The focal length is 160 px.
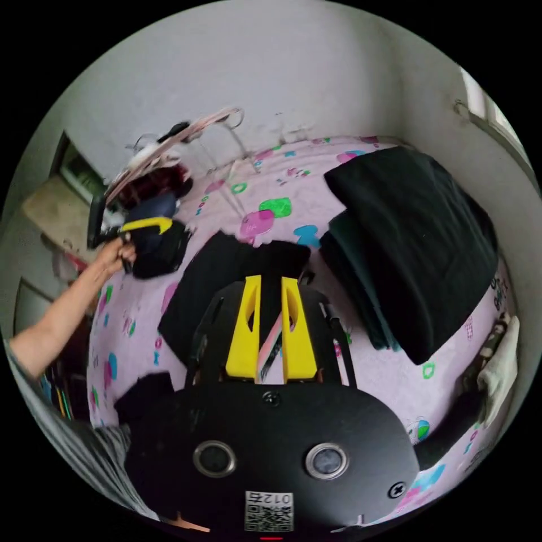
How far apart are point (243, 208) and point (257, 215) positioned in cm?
11.3

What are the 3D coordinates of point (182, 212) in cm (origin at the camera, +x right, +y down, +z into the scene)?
(-59.0, -41.3, 89.1)

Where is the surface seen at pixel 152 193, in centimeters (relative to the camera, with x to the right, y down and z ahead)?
(-86.6, -58.9, 85.5)

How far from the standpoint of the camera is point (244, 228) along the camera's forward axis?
0.655 m

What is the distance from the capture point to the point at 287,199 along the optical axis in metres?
0.680

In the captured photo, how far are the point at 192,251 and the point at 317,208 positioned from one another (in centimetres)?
58.8

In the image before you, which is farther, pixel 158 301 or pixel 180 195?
pixel 180 195

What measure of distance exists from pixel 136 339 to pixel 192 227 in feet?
2.110

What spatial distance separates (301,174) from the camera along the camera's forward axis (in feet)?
2.484

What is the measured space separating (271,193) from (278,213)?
0.555 ft

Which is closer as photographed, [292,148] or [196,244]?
[196,244]

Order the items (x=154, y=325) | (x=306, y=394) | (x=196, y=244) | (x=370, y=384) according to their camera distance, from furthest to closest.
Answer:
(x=196, y=244)
(x=154, y=325)
(x=370, y=384)
(x=306, y=394)

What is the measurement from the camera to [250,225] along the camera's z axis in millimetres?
654

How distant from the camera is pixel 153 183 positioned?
82.7 cm

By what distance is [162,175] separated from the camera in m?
0.868

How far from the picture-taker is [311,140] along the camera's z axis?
839mm

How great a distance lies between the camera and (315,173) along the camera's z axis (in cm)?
73.9

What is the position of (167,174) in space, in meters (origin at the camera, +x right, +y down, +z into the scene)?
(-0.795, -0.761, 0.892)

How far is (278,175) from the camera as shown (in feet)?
2.618

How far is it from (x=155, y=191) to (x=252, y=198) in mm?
799

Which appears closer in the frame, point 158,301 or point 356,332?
point 356,332

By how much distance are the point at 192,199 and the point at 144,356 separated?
987 millimetres

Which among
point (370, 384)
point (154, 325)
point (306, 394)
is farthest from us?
point (154, 325)
